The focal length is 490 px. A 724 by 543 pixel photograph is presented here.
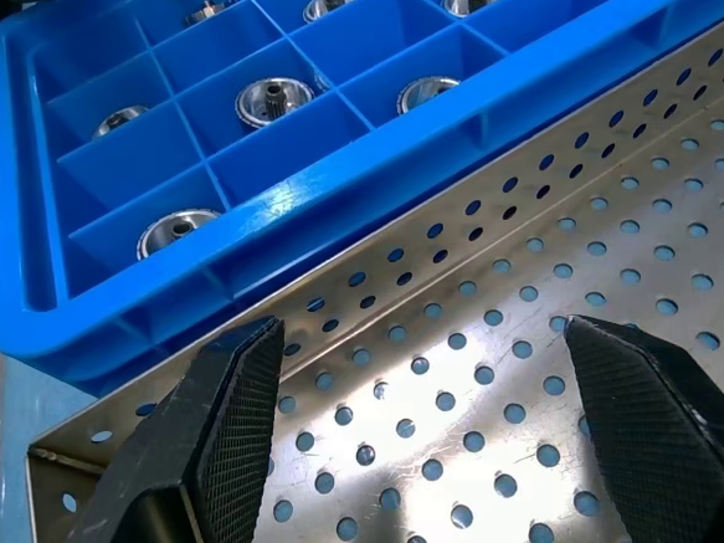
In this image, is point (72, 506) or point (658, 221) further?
point (658, 221)

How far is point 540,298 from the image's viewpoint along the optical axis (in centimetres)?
16.2

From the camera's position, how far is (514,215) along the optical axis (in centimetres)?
17.1

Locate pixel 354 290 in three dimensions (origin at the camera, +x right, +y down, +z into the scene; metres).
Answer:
(-0.002, 0.006, 0.153)

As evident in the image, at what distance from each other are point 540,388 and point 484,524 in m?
0.043

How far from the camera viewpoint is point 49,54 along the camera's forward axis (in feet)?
0.834

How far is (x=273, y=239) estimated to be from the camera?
13.9 centimetres

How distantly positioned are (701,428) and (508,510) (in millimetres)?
81

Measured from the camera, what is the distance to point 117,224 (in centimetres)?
17.0

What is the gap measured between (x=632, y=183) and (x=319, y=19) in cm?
14.2

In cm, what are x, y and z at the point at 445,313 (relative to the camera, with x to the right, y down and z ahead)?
(2.9, 1.5, 16.8)

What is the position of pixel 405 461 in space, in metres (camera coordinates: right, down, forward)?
(0.013, 0.056, 0.144)

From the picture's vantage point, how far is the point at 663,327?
0.148 metres

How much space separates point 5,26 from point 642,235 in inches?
12.09

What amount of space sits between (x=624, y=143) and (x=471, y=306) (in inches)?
3.22

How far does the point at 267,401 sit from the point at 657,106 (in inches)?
6.53

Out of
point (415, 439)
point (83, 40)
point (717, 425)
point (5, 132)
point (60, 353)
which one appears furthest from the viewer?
point (83, 40)

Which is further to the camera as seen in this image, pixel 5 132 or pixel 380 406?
pixel 5 132

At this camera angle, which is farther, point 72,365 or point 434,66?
point 434,66

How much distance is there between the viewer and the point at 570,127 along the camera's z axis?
0.495 feet

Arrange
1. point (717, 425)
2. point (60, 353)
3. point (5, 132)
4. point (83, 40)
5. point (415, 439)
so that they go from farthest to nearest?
1. point (83, 40)
2. point (5, 132)
3. point (415, 439)
4. point (60, 353)
5. point (717, 425)

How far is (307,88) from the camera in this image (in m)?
0.199

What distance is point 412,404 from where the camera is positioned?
153mm
